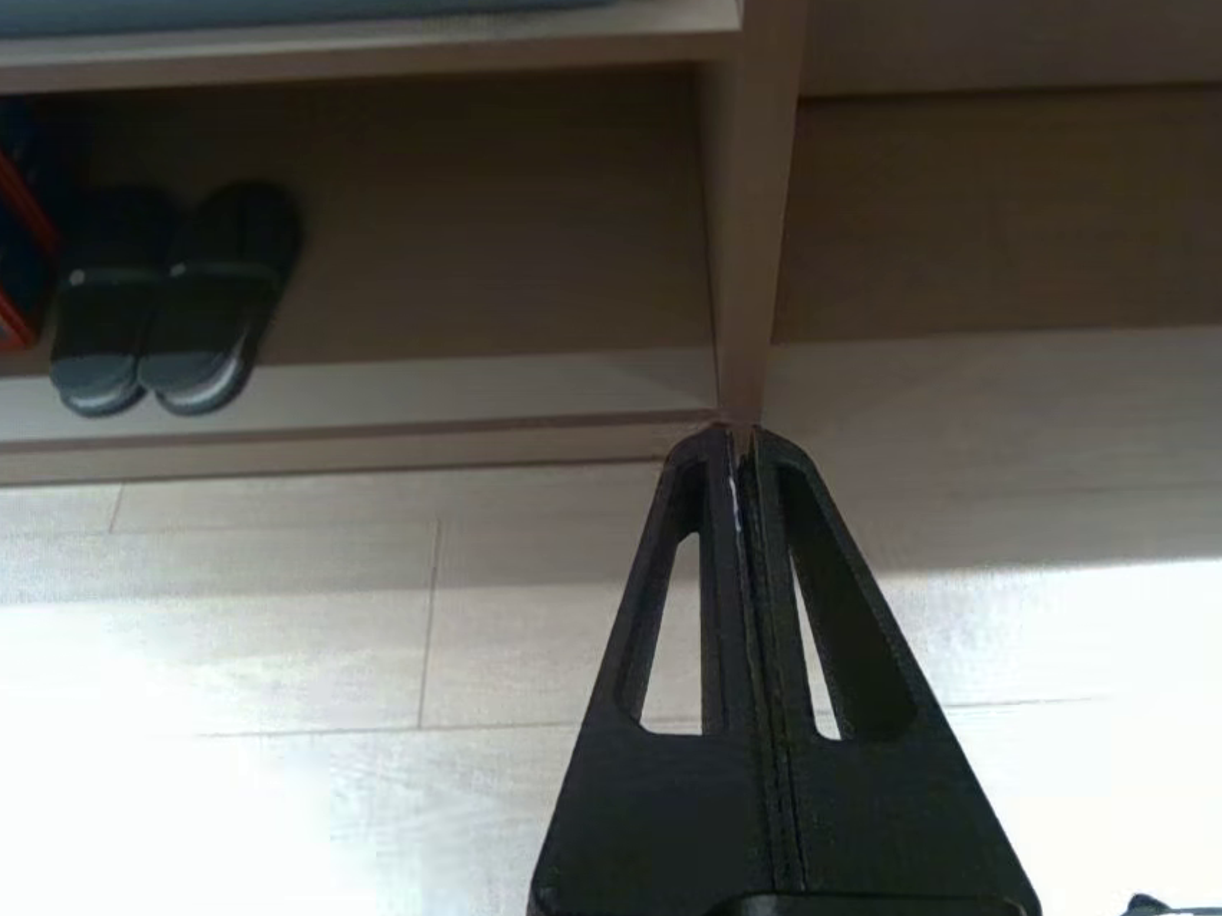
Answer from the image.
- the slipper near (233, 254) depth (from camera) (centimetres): 89.0
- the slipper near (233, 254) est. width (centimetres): 10.4
